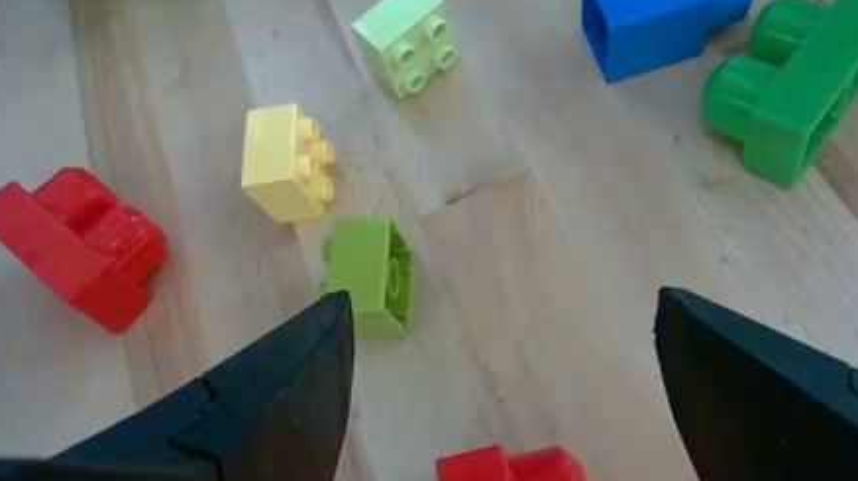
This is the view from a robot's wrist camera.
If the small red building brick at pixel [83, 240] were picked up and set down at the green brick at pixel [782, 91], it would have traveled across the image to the right.
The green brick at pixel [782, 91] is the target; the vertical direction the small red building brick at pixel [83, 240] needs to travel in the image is up.
